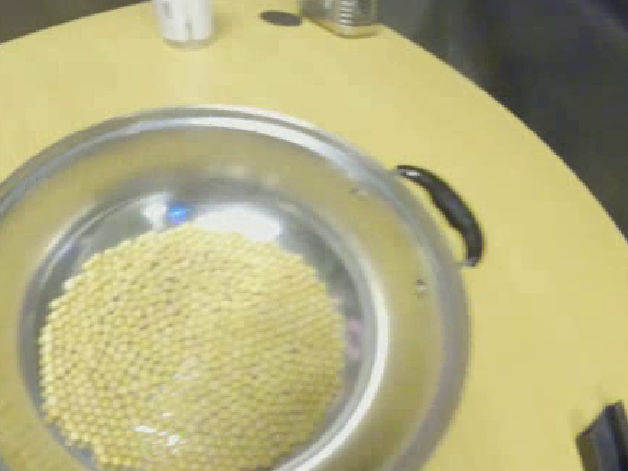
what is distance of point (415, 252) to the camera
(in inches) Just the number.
10.8
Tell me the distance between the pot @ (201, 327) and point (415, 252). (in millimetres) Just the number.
141
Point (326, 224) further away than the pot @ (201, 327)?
Yep
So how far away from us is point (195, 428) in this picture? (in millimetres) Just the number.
230
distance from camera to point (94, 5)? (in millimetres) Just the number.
529
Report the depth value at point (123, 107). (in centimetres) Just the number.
40.3
